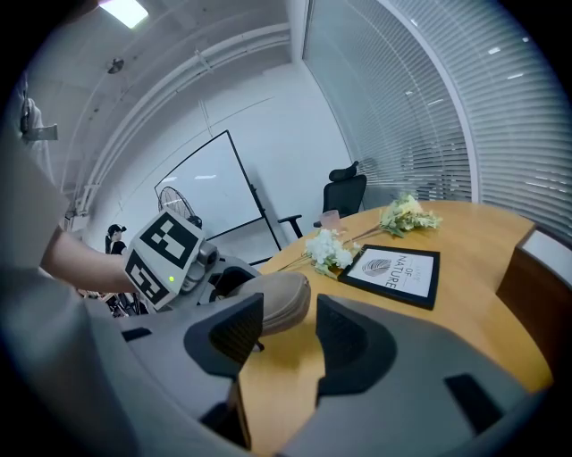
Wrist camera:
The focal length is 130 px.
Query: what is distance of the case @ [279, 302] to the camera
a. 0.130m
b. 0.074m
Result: a. 0.130m
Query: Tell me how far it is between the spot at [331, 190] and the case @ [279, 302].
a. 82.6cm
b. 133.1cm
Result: b. 133.1cm
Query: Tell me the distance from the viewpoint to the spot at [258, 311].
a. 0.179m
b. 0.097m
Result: b. 0.097m
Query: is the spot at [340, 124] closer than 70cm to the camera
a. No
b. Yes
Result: a. No
